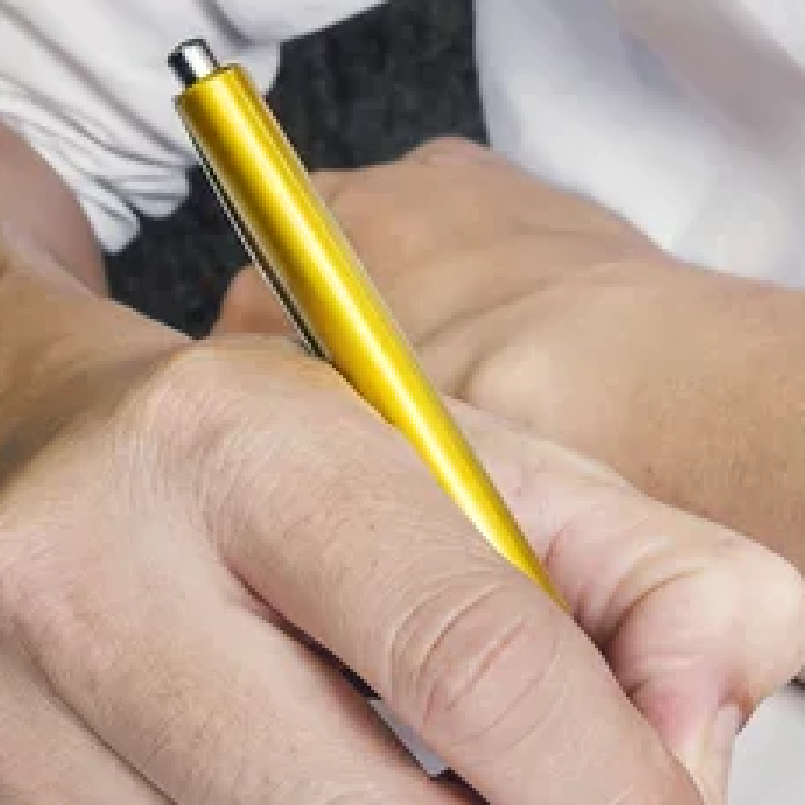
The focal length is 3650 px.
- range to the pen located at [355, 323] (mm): 441
